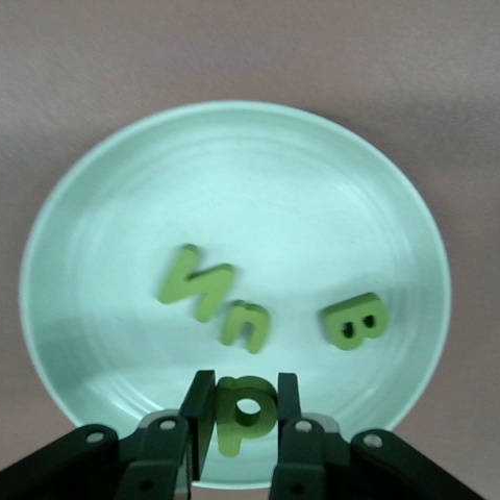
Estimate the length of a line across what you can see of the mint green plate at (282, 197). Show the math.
Real size ≈ 19.1 cm
Opposite edges: (22, 266), (448, 271)
Size in the image = sqrt((448 - 22)^2 + (271 - 266)^2) = 426 px
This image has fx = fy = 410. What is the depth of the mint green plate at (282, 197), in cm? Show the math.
Distance = focal length * real size / size in the image = 410 * 19.1 / 426 = 18.4 cm
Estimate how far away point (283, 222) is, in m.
0.20
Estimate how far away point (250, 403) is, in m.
0.17
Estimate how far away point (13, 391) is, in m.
0.23
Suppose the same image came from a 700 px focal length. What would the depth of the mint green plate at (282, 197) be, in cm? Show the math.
Distance = focal length * real size / size in the image = 700 * 19.1 / 426 = 31.4 cm
